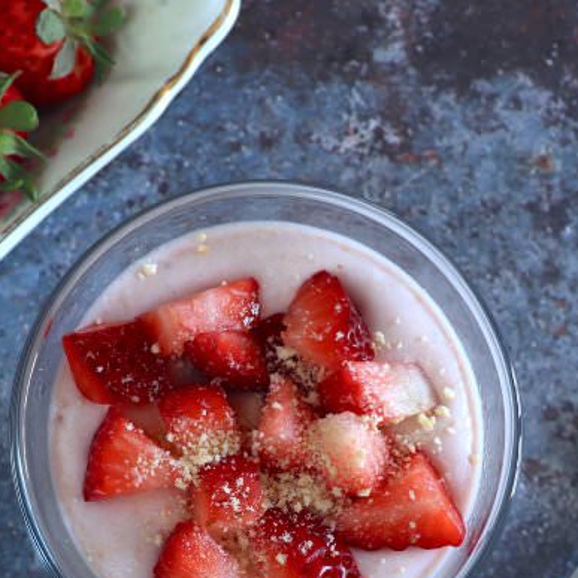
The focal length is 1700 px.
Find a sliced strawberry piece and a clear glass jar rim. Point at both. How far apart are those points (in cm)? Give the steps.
Sliced strawberry piece: pixel (405, 511), depth ~ 30.7 cm
Clear glass jar rim: pixel (306, 194), depth ~ 32.8 cm
Difference in the image plane ~ 6.2 cm
Depth difference = 32.8 - 30.7 = 2.1 cm
Distance = sqrt(difference in the image plane**2 + depth difference**2) = sqrt(6.2**2 + 2.1**2) = 6.5 cm
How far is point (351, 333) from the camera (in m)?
0.307
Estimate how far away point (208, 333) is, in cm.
30.7
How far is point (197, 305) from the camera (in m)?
0.308
